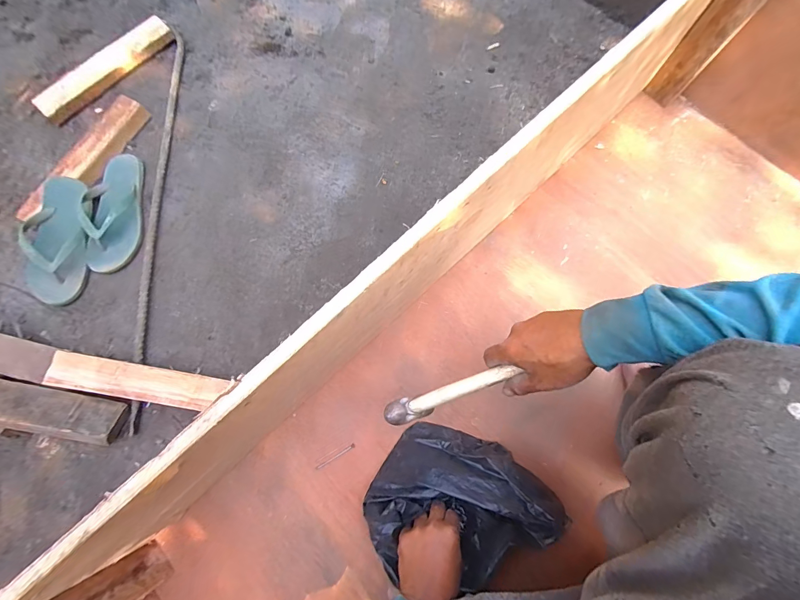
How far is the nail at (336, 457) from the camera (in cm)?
57.3
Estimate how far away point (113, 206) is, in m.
0.74
